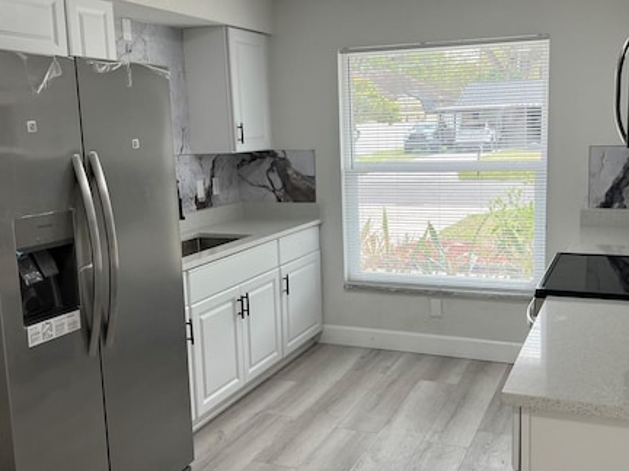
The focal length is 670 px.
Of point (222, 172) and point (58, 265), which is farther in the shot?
point (222, 172)

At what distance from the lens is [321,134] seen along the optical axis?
433cm

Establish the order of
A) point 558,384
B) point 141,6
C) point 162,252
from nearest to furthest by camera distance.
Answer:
point 558,384, point 162,252, point 141,6

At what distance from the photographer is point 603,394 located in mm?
1447

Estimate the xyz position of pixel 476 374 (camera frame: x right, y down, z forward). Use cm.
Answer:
(95, 81, 389)

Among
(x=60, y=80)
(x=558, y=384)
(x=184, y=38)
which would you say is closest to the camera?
(x=558, y=384)

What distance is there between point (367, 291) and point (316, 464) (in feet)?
5.22

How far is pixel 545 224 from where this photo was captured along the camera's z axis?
381 centimetres

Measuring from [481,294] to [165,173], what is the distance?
2.21m

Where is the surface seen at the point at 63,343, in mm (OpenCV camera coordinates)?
(-802, 347, 2231)

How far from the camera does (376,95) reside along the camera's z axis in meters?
4.14

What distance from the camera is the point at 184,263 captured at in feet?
10.1

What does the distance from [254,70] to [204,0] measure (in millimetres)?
667

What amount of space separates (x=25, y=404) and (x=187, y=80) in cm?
240

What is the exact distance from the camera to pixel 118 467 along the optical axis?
2486mm

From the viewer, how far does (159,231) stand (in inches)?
102

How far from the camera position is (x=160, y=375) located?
8.77 feet

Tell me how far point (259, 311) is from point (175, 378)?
1.04m

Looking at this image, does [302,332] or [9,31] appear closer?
[9,31]

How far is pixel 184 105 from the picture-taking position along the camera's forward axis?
403 cm

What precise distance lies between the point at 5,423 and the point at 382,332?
2680 mm

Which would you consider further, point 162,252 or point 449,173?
point 449,173

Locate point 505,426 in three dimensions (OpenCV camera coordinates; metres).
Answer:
(0.93, 0.92, 3.20)
